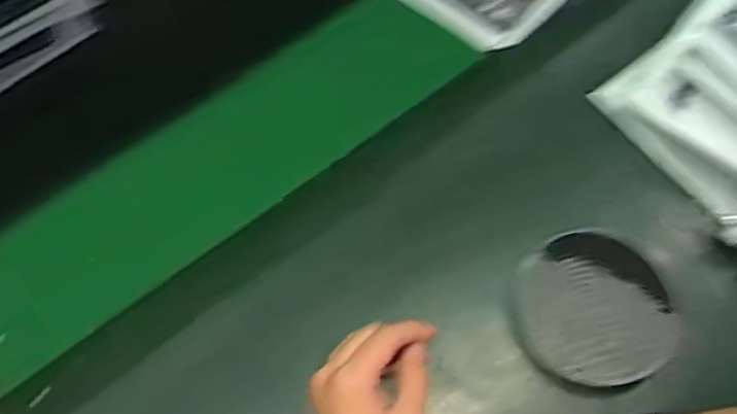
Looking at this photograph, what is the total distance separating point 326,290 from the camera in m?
0.60

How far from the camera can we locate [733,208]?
0.58 metres

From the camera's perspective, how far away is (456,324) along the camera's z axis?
21.93 inches

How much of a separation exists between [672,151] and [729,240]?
8.2cm

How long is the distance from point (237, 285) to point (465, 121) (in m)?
0.23

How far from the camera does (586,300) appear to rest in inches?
21.46

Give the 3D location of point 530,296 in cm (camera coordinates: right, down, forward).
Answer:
(11.7, 6.4, 54.5)

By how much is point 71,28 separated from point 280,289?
0.31 metres

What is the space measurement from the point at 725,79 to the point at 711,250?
0.13m

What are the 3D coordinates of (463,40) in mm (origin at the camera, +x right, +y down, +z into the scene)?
(84, -146, 661)

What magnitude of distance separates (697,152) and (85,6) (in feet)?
1.72

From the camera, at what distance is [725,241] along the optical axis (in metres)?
0.56

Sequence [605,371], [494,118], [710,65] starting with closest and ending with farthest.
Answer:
[605,371] < [710,65] < [494,118]

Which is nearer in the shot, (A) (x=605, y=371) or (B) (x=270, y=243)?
(A) (x=605, y=371)

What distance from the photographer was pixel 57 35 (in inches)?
26.29

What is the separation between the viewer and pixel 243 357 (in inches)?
23.79

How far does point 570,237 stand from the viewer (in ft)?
1.84

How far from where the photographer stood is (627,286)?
0.55 meters

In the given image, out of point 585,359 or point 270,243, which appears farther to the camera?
point 270,243

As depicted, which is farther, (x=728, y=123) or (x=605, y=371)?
(x=728, y=123)

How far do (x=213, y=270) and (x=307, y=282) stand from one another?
2.94 inches

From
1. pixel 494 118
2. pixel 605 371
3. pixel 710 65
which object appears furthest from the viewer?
pixel 494 118

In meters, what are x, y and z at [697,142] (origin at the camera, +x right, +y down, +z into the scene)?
(0.254, -0.050, 0.580)
